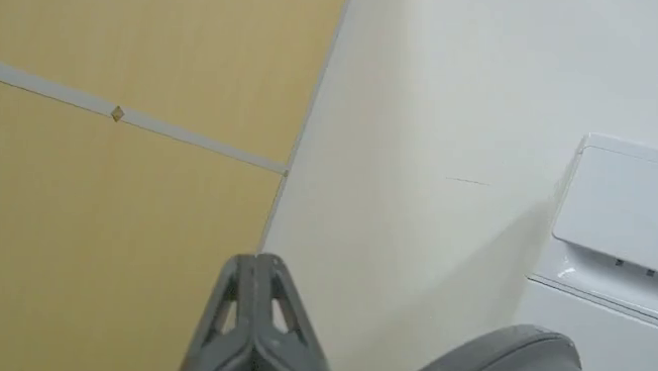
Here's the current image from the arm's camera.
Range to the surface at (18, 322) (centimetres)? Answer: Approx. 61.9 cm
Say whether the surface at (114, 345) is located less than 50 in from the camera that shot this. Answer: Yes
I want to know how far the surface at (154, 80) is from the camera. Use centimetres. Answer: Approx. 70.8 cm
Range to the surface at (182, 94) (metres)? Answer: Approx. 0.765 m
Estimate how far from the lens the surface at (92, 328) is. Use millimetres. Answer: Approx. 743 mm
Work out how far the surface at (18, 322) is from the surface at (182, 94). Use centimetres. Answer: Approx. 41.2 cm
